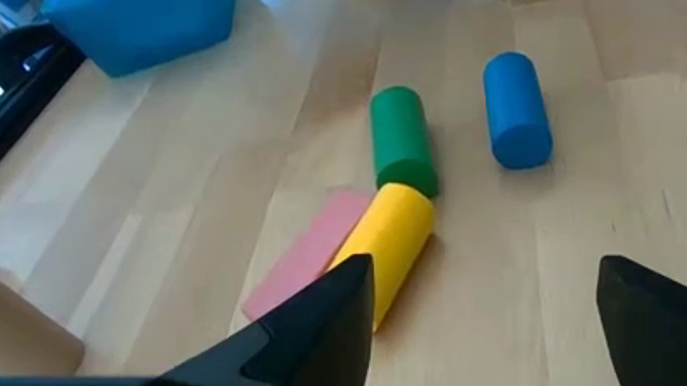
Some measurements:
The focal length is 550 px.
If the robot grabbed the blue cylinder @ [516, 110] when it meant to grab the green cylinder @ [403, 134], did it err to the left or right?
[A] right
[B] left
A
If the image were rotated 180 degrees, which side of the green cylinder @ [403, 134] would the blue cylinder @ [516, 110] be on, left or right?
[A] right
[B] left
B
